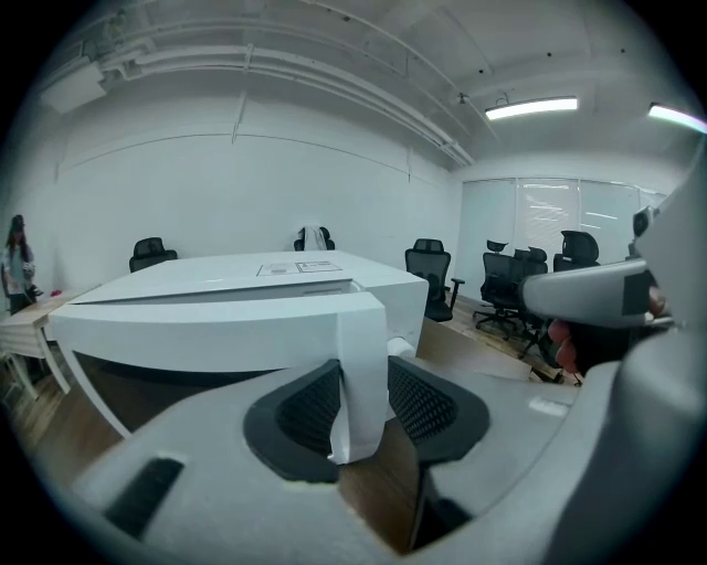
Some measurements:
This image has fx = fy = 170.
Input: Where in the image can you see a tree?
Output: No tree visible
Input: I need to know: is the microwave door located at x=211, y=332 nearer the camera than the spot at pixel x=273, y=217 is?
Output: Yep
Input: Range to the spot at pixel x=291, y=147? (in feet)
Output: 4.7 feet
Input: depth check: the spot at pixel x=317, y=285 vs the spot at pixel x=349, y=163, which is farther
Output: The spot at pixel x=349, y=163
